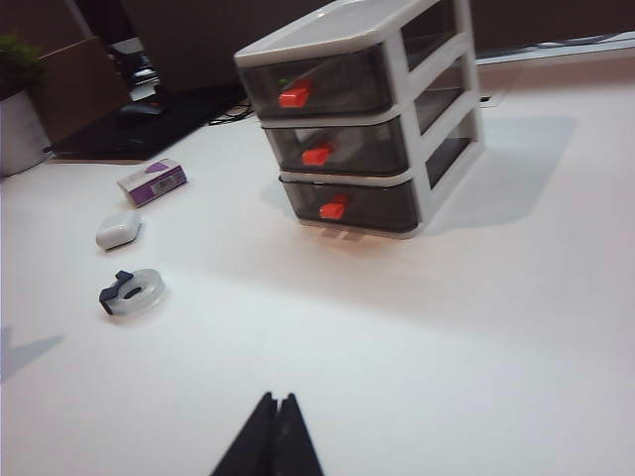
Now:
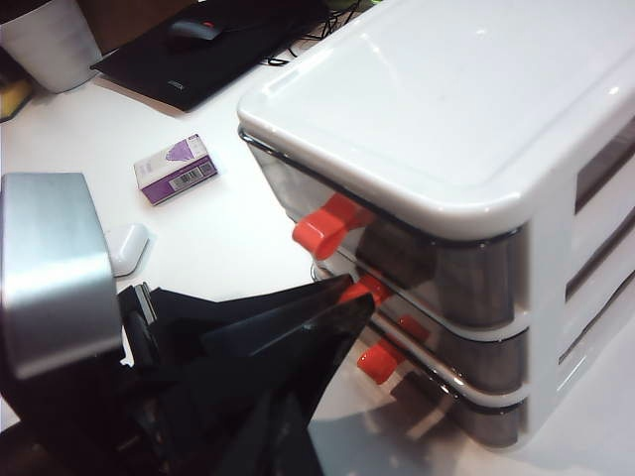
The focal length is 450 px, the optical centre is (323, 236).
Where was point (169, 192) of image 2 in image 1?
[150, 196]
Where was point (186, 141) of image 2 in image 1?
[158, 162]
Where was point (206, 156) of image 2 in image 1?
[178, 166]
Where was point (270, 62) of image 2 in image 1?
[210, 123]
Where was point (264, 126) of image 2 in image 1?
[258, 53]
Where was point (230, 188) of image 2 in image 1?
[199, 186]
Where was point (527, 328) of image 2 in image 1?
[400, 115]
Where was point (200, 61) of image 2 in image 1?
[152, 127]
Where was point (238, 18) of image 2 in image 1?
[177, 101]
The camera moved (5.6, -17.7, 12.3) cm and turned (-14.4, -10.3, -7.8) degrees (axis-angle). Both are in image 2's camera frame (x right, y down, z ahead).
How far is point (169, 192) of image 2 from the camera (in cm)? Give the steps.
Same point in image 1: (150, 196)
Lens distortion: small
Corrected for the turn = (150, 196) rotated by (14.4, 10.3, 7.8) degrees = (245, 64)
Shift in y = 64 - 192 = -128 px
Pixels from centre = 64 - 236 = -172 px
Depth = (focal length × move down - pixels from centre × move ahead) / shift = (450 × (-17.7) - (-172) × 12.3) / (-128) = (-7965 - (-2115.6)) / (-128) = -5849.4 / (-128) = 45.7 cm
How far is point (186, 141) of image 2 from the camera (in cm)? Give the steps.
Same point in image 1: (158, 162)
Lens distortion: small
Corrected for the turn = (158, 162) rotated by (14.4, 10.3, 7.8) degrees = (255, 27)
Shift in y = 27 - 141 = -114 px
Pixels from centre = 27 - 236 = -209 px
Depth = (focal length × move down - pixels from centre × move ahead) / shift = (450 × (-17.7) - (-209) × 12.3) / (-114) = (-7965 - (-2570.7)) / (-114) = -5394.3 / (-114) = 47.3 cm
